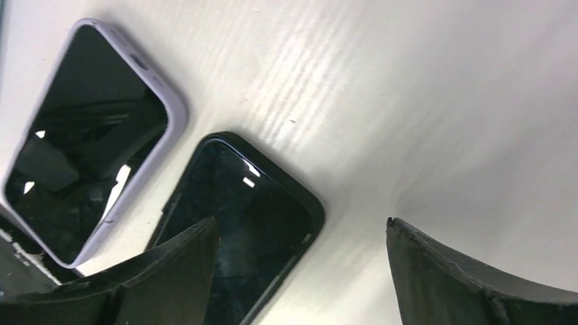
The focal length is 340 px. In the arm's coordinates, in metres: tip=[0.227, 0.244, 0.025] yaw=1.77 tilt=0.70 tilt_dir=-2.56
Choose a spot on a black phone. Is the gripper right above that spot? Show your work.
Black phone: pixel (235, 187)
Where the gripper would land: (308, 217)
Offset right in the image ≈ -0.036 m
Offset up in the image ≈ 0.011 m
Image right, in the arm's axes = (cos(yaw), sin(yaw)) = (cos(1.77), sin(1.77)) = (-0.198, 0.980)
Image up, in the arm's axes = (-sin(yaw), cos(yaw)) = (-0.980, -0.198)
Move = offset right × image right + offset up × image up = -0.036 × (-0.198, 0.980) + 0.011 × (-0.980, -0.198) = (-0.004, -0.037) m
New position = tip + move = (0.227, 0.244) + (-0.004, -0.037) = (0.223, 0.207) m
Distance to move = √((-0.004)² + (-0.037)²) = 0.037 m
Lined up (within 0.02 m)? 0.037 ≥ 0.02, so no
